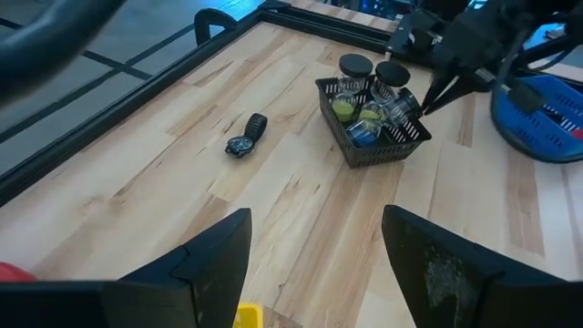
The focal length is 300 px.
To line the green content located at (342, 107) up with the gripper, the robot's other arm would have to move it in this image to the left.
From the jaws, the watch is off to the left as seen in the photo.
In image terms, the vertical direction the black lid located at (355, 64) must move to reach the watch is down.
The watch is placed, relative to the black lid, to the left in this shot.
